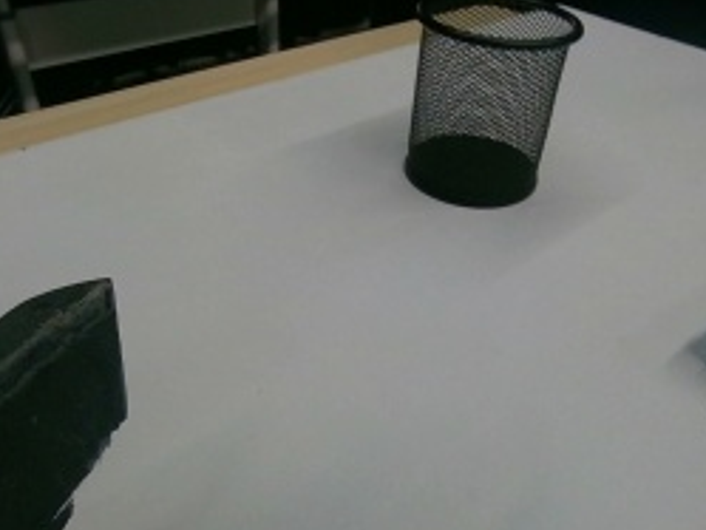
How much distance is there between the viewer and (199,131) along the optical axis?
41.8 cm

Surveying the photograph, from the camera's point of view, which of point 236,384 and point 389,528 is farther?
point 236,384

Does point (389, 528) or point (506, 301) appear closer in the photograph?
point (389, 528)

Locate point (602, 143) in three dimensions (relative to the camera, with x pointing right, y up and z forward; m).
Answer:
(0.179, 0.088, 0.437)

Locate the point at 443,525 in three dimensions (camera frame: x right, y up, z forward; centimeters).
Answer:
(3.0, -8.8, 20.6)

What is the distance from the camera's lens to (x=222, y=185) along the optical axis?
1.198ft

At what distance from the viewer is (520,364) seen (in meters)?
0.266

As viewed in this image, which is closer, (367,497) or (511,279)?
(367,497)

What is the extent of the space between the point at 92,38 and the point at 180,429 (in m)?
1.778

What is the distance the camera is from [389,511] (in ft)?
0.688

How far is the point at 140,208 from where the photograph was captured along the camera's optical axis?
13.53 inches

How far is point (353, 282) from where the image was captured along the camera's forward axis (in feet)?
0.997

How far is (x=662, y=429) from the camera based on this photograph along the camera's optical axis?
0.242m

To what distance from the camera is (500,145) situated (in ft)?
1.105

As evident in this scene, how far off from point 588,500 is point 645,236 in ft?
0.608

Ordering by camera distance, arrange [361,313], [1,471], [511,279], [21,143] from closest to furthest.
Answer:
[1,471]
[361,313]
[511,279]
[21,143]

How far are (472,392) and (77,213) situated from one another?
22.9 centimetres

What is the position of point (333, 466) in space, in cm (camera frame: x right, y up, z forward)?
(-0.7, -7.2, 22.2)

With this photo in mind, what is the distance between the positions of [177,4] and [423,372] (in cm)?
185.6

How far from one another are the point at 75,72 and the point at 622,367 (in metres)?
2.066

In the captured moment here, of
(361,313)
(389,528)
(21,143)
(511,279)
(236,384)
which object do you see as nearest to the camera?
(389,528)

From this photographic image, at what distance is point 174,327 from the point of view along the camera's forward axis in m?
0.274

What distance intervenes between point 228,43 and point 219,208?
2.163 meters
